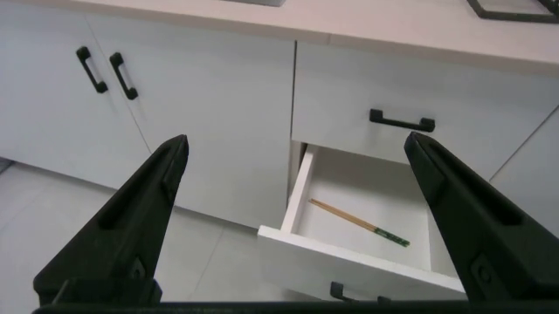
Compare the spot at (376, 136) with the spot at (452, 282): which one is closer to the camera? Reply in plain English.

the spot at (452, 282)

The spot at (343, 161) from the spot at (536, 133), distance in cm? Reply in plain English.

roughly 39.9 cm

Which is at less depth: the spot at (343, 161) or the spot at (19, 184)? Reply in plain English.

The spot at (343, 161) is nearer the lens.

Please tell me the depth of the spot at (296, 279) as seen from the camera. Answer in cm. Reply in plain English.

54.7 cm, roughly.

